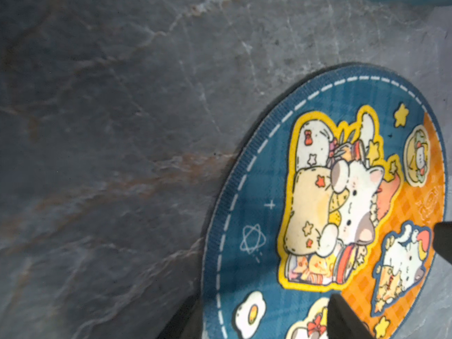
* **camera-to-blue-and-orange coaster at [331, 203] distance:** 11.7 centimeters.
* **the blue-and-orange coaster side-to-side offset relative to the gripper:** 3.7 centimeters right.
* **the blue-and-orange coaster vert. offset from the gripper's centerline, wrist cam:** 2.4 centimeters up.
